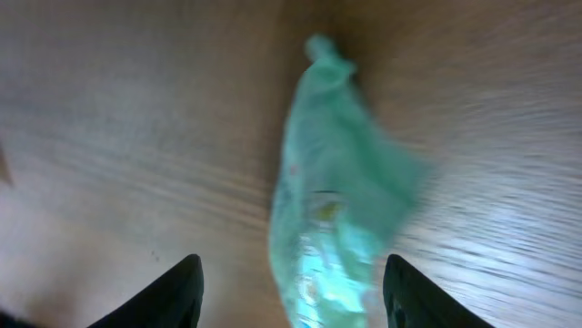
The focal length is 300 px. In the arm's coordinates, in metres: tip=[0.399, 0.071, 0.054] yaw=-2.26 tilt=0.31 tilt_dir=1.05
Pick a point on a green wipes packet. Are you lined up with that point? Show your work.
Green wipes packet: at (350, 177)
Where the gripper would land: (324, 184)
Offset right in the image ≈ 0.012 m
Offset up in the image ≈ 0.003 m
Image right, in the arm's axes = (cos(yaw), sin(yaw)) = (cos(-2.26), sin(-2.26)) = (-0.636, -0.772)
Image up, in the arm's axes = (-sin(yaw), cos(yaw)) = (0.772, -0.636)
Move = offset right × image right + offset up × image up = 0.012 × (-0.636, -0.772) + 0.003 × (0.772, -0.636) = (-0.005, -0.011) m
Target = tip + move = (0.399, 0.071) + (-0.005, -0.011) = (0.394, 0.060) m
Length of the move = √((-0.005)² + (-0.011)²) = 0.012 m
Lined up (within 0.02 m)? 0.012 < 0.02, so yes
